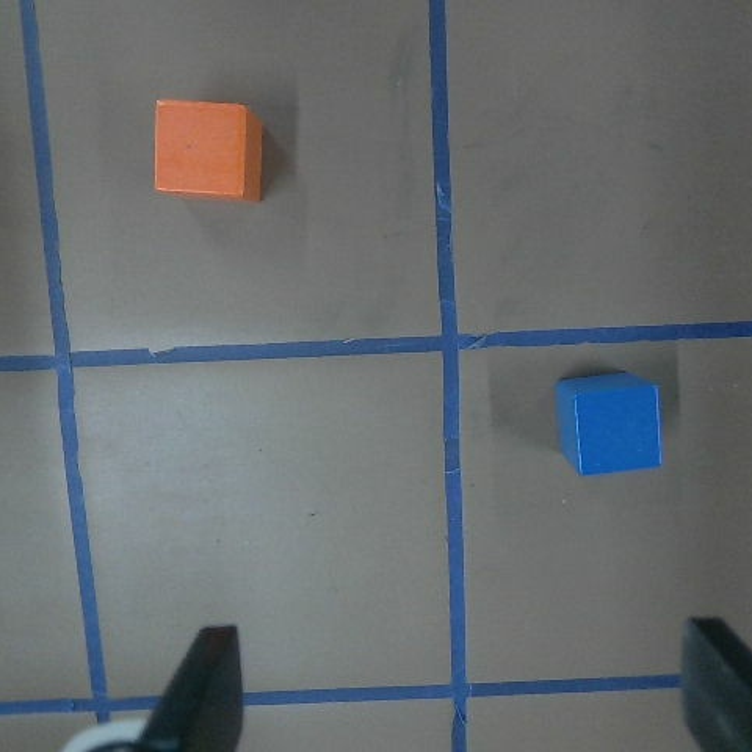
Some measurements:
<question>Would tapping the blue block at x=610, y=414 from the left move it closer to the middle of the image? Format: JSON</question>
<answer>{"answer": "no"}</answer>
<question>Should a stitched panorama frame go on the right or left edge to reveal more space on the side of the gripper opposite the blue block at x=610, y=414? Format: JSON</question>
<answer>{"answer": "left"}</answer>
